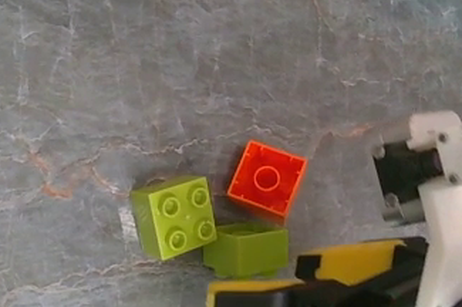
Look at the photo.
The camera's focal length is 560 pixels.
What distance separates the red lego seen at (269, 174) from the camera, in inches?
11.3 in
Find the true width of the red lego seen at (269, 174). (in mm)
32 mm
